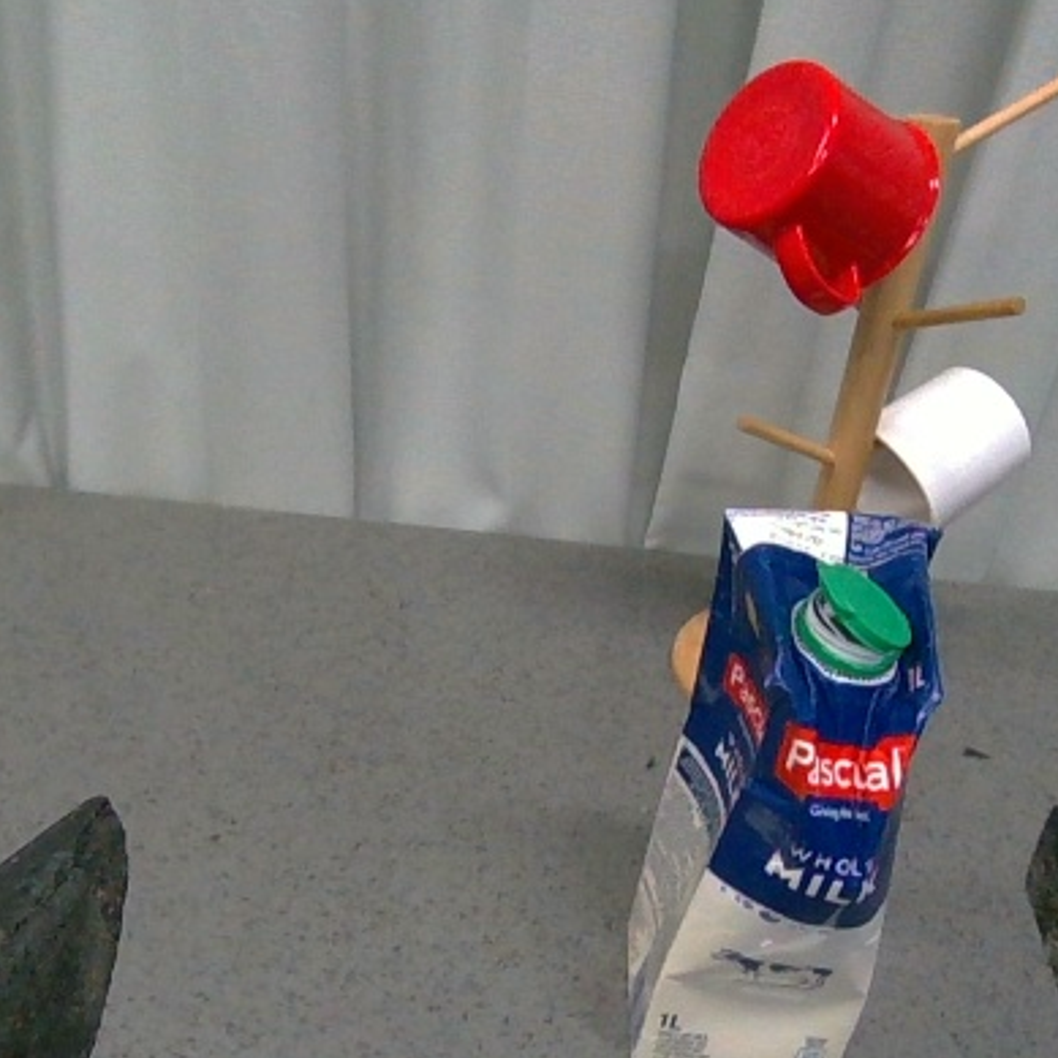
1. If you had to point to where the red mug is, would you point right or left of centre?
Right.
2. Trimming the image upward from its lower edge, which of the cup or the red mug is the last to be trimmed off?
The red mug.
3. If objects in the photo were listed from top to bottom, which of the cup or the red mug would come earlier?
The red mug.
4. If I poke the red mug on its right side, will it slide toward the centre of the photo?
Yes.
